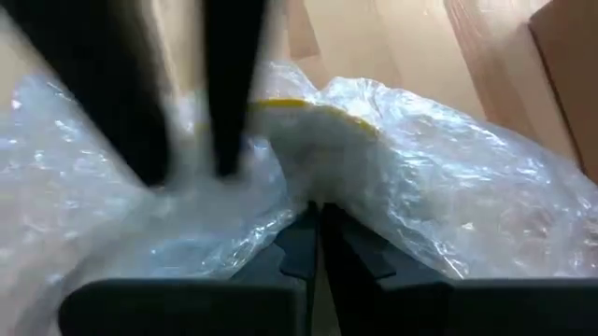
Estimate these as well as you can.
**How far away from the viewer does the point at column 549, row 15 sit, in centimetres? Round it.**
around 18 centimetres

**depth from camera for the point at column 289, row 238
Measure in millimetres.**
around 76 millimetres

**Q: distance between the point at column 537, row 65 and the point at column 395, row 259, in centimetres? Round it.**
around 19 centimetres

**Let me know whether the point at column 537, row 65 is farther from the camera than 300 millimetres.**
no

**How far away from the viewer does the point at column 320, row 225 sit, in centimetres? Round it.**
around 10 centimetres

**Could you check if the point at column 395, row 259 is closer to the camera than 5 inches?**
yes

